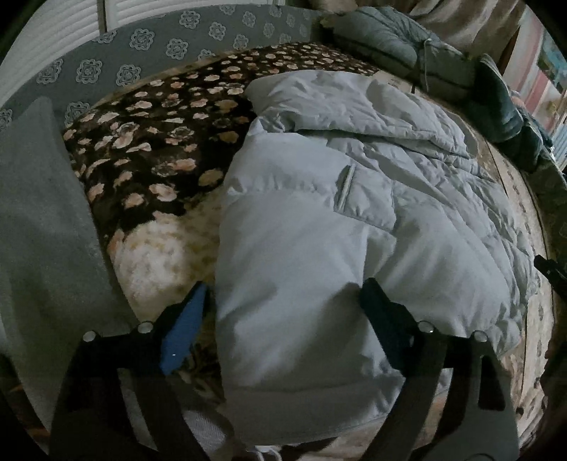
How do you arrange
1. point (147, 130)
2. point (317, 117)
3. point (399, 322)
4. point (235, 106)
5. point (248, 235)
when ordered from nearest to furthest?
point (399, 322)
point (248, 235)
point (317, 117)
point (147, 130)
point (235, 106)

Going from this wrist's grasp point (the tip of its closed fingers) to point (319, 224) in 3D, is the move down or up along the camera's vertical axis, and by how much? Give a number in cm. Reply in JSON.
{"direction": "up", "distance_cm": 3.6}

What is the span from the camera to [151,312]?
0.358 ft

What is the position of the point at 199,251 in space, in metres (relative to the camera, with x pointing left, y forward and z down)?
(0.059, 0.144, 0.017)

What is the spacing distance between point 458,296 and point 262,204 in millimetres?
138

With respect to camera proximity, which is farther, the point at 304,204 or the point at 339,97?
the point at 339,97

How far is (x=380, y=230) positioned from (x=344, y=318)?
65 mm

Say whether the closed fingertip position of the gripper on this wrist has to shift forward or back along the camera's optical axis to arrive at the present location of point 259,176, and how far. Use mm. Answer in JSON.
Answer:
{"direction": "forward", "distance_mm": 24}

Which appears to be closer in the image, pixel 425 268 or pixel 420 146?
pixel 425 268

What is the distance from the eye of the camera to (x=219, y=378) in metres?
0.10

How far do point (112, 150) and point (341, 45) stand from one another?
1215mm

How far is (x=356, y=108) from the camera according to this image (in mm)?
270

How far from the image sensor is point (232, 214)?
0.14 metres

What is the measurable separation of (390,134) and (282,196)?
235mm

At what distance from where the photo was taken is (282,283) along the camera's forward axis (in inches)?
4.12

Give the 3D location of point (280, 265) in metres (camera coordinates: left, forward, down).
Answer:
(0.002, 0.111, 0.020)

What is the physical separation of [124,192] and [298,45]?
103.1 centimetres

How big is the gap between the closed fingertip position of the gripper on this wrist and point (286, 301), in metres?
0.03

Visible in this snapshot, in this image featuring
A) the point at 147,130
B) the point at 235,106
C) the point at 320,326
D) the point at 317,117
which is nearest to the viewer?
the point at 320,326

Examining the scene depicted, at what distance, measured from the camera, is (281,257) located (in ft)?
0.37

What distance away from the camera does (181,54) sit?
468mm

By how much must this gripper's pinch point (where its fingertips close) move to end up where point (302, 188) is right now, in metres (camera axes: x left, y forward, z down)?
(-0.013, 0.019, -0.061)

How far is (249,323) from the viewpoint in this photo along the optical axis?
0.09 metres

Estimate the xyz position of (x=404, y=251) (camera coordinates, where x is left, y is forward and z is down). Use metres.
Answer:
(-0.075, 0.120, 0.015)

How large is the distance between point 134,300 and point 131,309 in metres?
0.02

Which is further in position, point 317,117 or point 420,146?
point 420,146

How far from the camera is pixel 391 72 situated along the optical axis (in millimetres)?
804
